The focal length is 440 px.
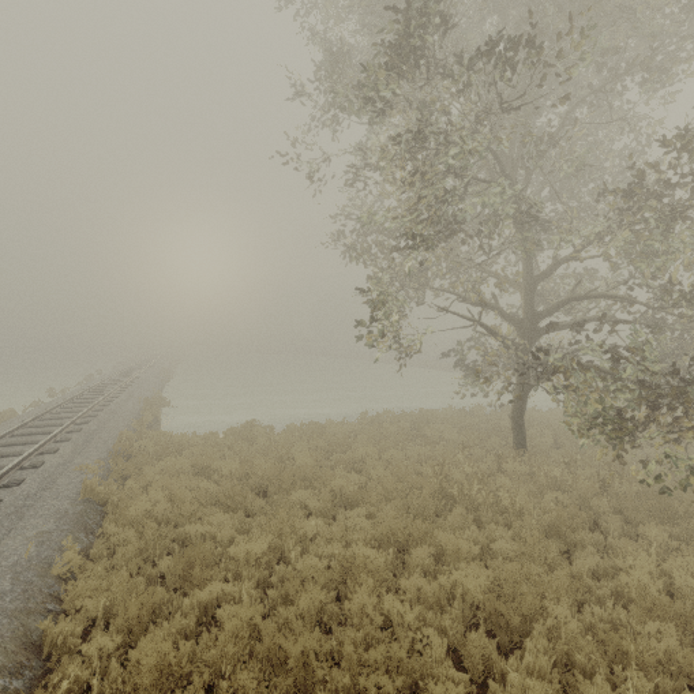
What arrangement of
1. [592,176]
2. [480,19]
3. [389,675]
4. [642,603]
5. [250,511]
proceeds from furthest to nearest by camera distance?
[592,176] → [480,19] → [250,511] → [642,603] → [389,675]

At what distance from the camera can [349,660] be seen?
5408mm

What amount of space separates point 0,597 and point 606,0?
1565 centimetres

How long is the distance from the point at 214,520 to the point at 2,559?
10.9 feet

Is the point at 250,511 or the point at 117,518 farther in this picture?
the point at 250,511

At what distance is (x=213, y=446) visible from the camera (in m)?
14.3

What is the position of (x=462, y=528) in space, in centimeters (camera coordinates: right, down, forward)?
(220, 342, 863)

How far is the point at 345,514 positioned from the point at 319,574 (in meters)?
2.92

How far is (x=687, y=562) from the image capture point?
7.26 meters

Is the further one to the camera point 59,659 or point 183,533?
point 183,533

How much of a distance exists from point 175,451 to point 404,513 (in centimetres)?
780

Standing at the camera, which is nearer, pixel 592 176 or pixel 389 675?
pixel 389 675

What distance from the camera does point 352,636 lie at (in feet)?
18.5

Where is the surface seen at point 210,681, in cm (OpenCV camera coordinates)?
(-156, 378, 525)

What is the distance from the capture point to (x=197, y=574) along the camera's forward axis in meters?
6.74

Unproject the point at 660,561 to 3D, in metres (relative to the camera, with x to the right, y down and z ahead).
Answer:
(4.95, 3.35, 7.24)

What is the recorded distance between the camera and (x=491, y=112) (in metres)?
7.66

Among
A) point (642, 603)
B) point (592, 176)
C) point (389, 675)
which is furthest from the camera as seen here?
point (592, 176)

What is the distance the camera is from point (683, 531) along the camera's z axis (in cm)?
844
